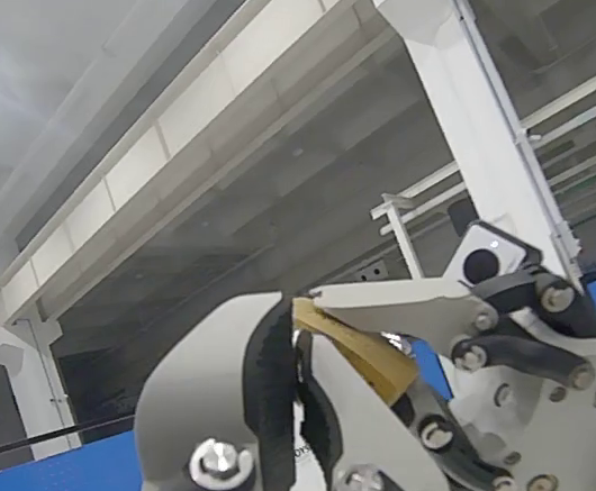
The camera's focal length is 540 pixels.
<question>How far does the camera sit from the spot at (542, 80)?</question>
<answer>Approx. 8.99 m.</answer>
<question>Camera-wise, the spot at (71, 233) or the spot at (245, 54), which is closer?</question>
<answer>The spot at (245, 54).</answer>
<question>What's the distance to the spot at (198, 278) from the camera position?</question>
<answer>Approx. 12.33 m.</answer>
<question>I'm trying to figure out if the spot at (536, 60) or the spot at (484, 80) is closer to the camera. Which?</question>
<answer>The spot at (484, 80).</answer>
